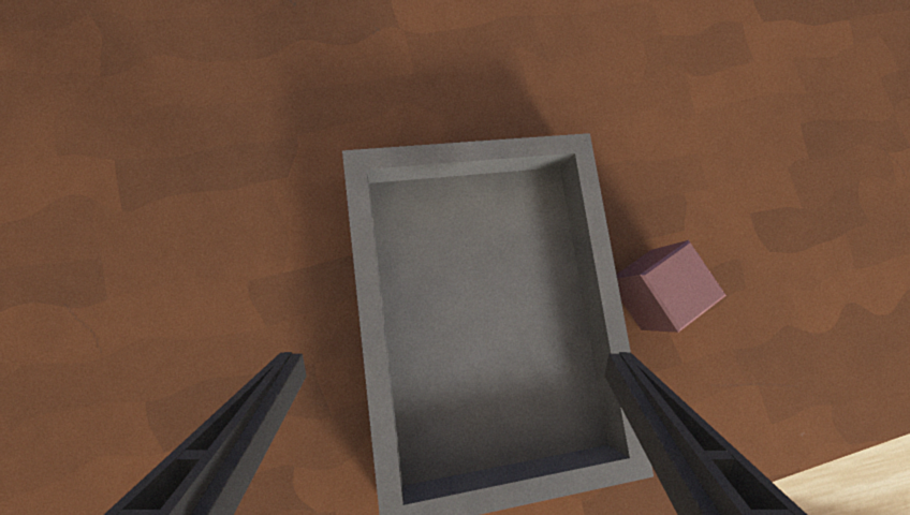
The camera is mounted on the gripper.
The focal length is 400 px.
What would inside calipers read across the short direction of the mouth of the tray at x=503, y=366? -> 62 millimetres.
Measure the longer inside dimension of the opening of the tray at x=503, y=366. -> 88 millimetres.
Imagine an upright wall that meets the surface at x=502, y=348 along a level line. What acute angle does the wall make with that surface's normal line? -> 0 deg.
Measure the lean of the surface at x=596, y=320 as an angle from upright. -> 0 deg.
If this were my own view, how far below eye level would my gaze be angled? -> 79 deg.
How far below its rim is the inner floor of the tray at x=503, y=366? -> 12 millimetres.
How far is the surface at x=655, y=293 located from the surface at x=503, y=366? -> 49 millimetres.
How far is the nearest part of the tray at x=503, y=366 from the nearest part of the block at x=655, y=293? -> 7 millimetres.
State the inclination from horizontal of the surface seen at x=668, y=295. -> 0 deg.
